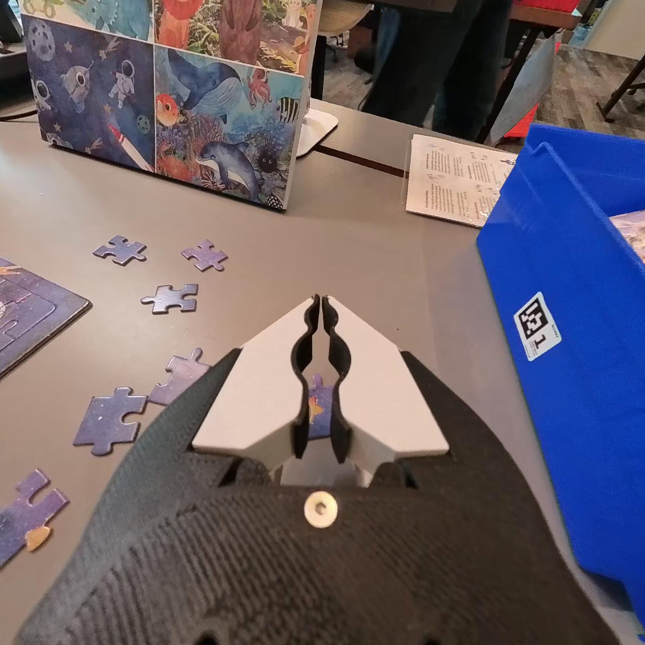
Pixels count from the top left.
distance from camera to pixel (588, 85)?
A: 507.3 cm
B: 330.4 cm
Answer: B
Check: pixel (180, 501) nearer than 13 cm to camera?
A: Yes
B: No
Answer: A
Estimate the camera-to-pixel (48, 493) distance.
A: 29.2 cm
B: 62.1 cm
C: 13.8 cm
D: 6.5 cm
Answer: C
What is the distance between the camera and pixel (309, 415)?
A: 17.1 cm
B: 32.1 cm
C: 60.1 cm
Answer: A
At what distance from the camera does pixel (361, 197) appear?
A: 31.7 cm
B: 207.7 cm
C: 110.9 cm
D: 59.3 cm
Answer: A
